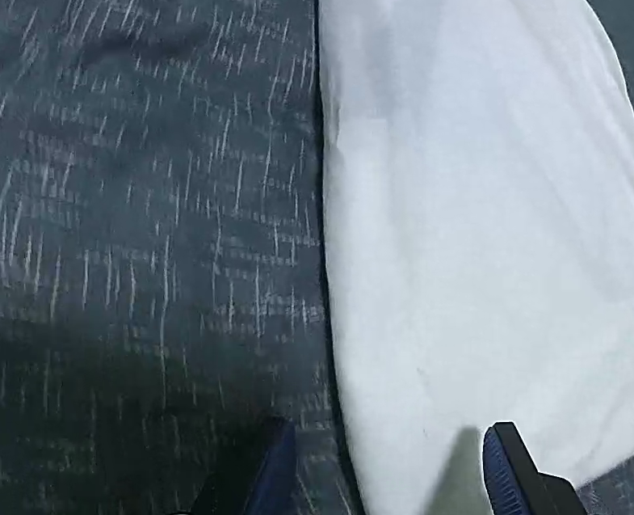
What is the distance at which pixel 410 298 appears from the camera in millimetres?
140

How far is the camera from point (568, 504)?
73 millimetres

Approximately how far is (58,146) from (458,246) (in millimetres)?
119

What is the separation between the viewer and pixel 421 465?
0.127 metres

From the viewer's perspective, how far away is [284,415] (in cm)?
12.1

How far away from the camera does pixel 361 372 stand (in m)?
0.129

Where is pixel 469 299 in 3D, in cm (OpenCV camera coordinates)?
(4.7, 1.3, 14.9)

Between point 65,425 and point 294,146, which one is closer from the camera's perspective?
point 65,425

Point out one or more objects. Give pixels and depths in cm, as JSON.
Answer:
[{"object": "bed", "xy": [23, 152], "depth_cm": 10.8}]

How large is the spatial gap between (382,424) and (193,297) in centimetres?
5.9

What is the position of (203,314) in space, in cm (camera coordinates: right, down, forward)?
(-2.8, 1.3, 11.9)

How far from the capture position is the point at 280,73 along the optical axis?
0.157 m

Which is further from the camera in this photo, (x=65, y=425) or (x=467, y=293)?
(x=467, y=293)

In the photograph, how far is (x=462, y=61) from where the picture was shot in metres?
0.174

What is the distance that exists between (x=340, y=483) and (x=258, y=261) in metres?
0.062

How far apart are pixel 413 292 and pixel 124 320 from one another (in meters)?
0.079

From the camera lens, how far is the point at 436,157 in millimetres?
157

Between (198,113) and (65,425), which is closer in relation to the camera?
(65,425)
